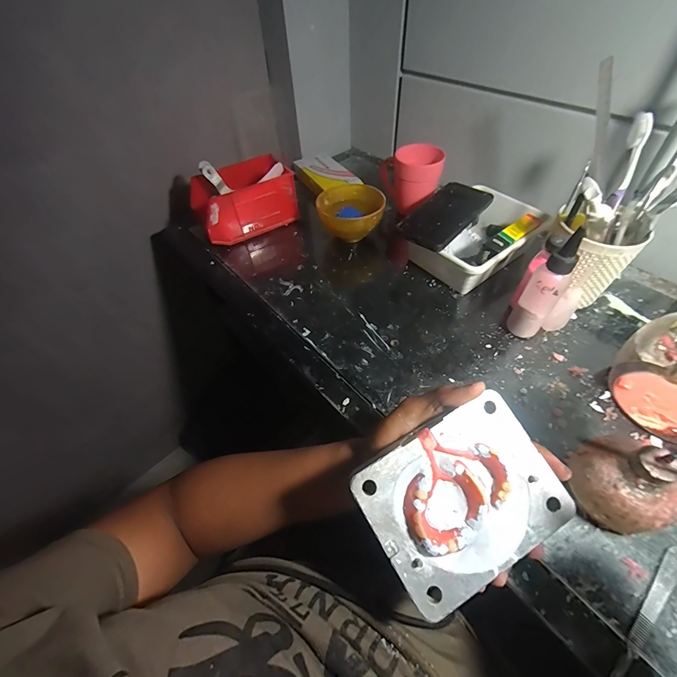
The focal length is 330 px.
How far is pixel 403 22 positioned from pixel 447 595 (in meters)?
0.80

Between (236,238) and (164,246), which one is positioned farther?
(164,246)

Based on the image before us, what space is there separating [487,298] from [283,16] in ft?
1.90

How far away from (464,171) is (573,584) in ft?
2.02

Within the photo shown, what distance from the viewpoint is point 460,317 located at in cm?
44.8

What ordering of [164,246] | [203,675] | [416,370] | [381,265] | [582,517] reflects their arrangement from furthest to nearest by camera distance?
[164,246] → [381,265] → [416,370] → [582,517] → [203,675]

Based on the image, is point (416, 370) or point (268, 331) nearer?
point (416, 370)

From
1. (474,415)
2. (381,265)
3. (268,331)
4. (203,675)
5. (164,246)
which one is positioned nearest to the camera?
(203,675)

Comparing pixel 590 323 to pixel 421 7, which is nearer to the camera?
pixel 590 323

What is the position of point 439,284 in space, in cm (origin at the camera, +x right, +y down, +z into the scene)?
(15.0, -8.0, 48.8)

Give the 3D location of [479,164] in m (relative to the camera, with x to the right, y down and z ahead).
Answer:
(0.254, -0.313, 0.589)

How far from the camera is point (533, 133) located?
20.56 inches

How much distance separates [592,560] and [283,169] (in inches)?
24.15

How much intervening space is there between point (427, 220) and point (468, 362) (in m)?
0.21

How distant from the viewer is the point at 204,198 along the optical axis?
1.822 feet

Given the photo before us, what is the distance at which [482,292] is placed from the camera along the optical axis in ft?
1.64

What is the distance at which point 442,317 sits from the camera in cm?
45.1

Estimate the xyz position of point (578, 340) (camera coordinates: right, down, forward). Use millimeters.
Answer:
(304, 2, 415)

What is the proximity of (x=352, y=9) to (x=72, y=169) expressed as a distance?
59.8cm

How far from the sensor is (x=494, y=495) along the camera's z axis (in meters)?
0.25

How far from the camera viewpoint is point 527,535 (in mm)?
241

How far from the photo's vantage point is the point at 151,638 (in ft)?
0.66

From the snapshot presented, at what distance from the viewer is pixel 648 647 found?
0.792ft
